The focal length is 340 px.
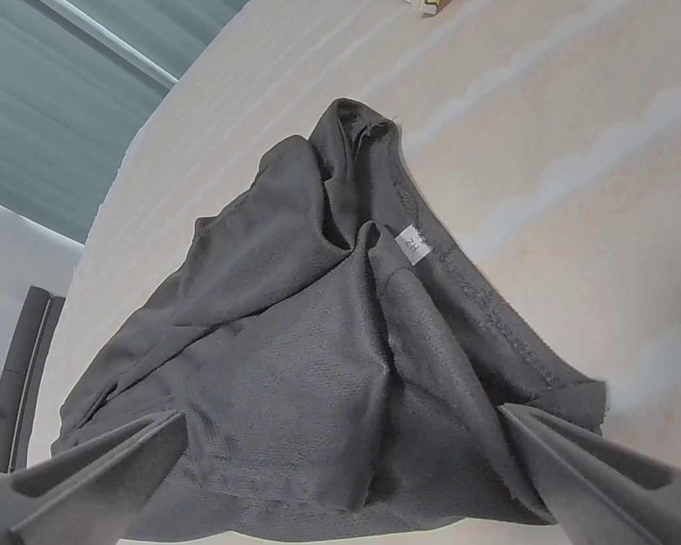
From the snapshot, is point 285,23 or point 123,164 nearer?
point 285,23

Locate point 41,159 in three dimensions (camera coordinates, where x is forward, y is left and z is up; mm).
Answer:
(1579, 1842, 660)

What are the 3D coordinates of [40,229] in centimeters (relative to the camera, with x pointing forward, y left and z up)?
(194.4, 218.2, 27.5)

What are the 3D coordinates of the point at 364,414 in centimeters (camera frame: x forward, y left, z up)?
(11.7, -0.9, -5.1)

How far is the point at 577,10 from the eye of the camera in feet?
0.435

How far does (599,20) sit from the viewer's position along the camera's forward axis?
0.123 meters

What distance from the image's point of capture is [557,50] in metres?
0.136

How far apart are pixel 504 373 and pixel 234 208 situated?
0.203 meters

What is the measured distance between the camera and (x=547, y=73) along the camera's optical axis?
137 millimetres

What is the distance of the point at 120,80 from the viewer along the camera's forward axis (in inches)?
53.17

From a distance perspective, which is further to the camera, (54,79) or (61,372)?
(54,79)

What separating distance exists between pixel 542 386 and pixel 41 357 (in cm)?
248.2

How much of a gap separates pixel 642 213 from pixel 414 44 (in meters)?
0.196

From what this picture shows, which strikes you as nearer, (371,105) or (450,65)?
(450,65)

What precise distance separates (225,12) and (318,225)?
1602 millimetres

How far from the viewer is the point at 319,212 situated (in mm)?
167

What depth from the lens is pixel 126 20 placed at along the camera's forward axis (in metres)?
1.116

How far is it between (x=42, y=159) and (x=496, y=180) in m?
2.462

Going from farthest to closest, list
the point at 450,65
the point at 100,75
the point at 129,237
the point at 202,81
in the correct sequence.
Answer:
1. the point at 100,75
2. the point at 202,81
3. the point at 129,237
4. the point at 450,65

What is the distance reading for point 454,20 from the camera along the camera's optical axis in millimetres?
195

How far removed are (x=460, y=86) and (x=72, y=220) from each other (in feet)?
8.948

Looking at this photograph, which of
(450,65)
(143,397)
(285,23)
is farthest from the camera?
(285,23)

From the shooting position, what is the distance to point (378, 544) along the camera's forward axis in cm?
10.9
